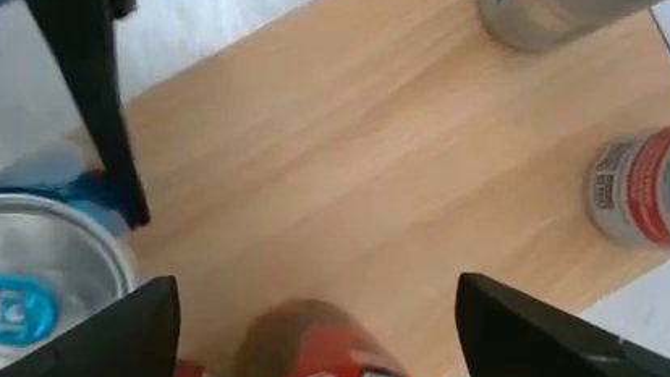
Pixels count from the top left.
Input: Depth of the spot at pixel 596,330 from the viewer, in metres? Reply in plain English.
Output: The spot at pixel 596,330 is at a depth of 0.084m.
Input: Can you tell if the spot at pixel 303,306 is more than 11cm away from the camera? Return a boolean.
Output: true
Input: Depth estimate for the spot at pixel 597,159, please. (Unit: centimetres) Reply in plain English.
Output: The spot at pixel 597,159 lies at roughly 27.1cm from the camera.
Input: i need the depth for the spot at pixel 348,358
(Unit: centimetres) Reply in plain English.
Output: From the lens, the spot at pixel 348,358 is about 15.5cm away.
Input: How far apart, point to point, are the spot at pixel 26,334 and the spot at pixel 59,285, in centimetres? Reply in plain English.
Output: The 3D distance between the spot at pixel 26,334 and the spot at pixel 59,285 comes to 1.2cm.
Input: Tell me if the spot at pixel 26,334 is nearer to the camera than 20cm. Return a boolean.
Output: true
